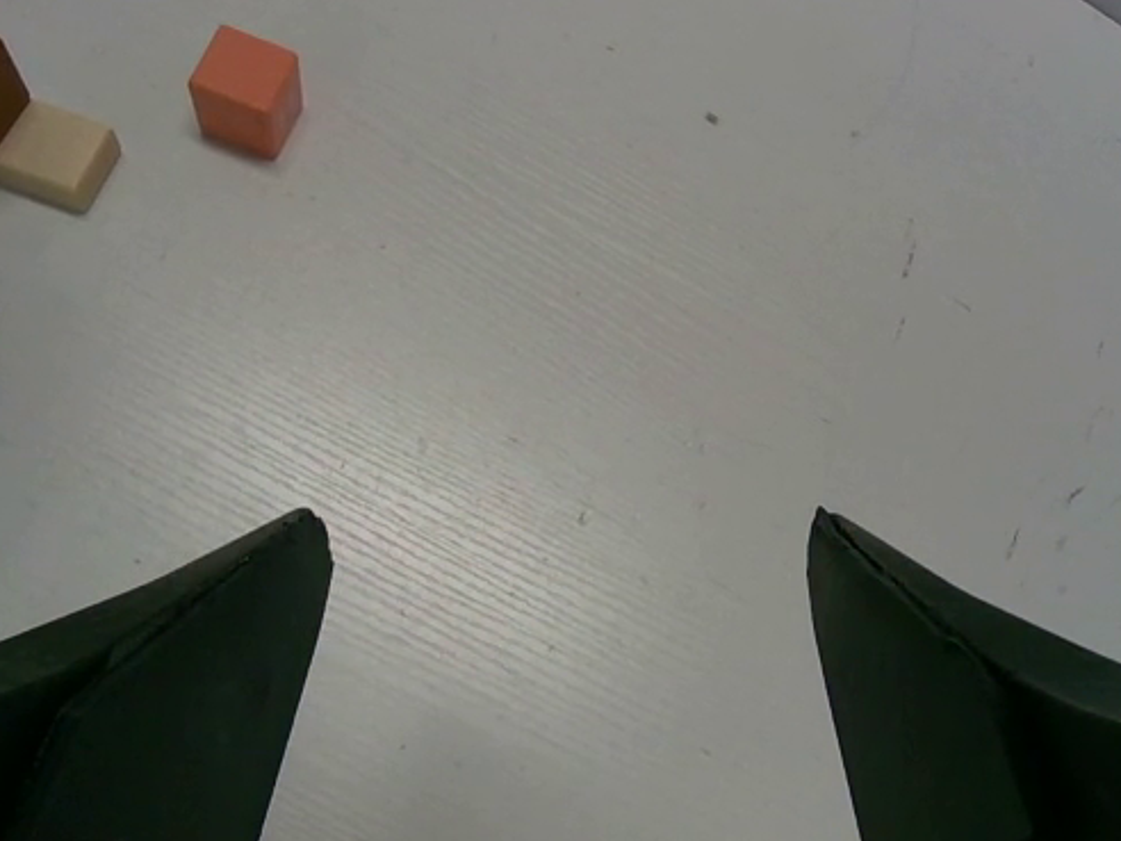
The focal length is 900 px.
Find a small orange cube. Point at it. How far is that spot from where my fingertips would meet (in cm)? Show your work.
Where the fingertips would meet: at (566, 534), depth ≈ 14.9 cm
Small orange cube: at (247, 78), depth ≈ 31.9 cm
Ahead = object depth - fingertip depth = 31.9 - 14.9 = 17.0 cm
Right of the fingertips ≈ -12.3 cm
Down from the fingertips ≈ -14.5 cm
Straight-line distance = sqrt(ahead^2 + right^2 + down^2) = sqrt(17.0^2 + (-12.3)^2 + (-14.5)^2) = 25.5 cm
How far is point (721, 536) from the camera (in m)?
0.34
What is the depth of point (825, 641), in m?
0.14
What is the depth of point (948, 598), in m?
0.10
